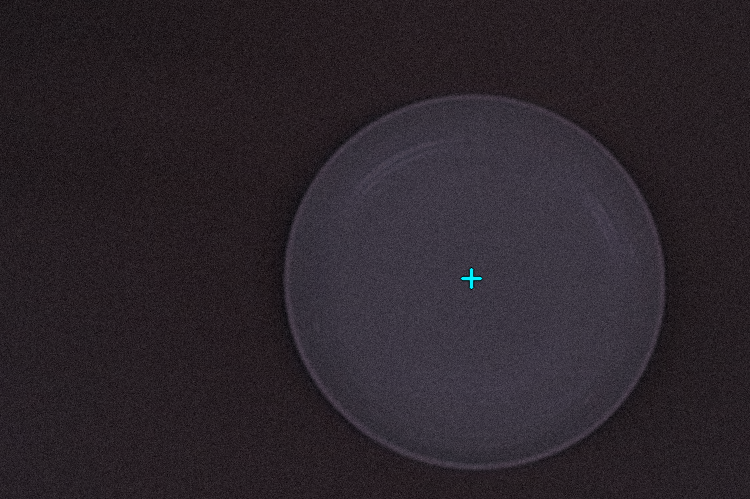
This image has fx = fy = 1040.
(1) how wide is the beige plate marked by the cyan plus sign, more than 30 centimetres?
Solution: no
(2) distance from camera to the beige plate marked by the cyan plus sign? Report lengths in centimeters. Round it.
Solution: 56 centimetres
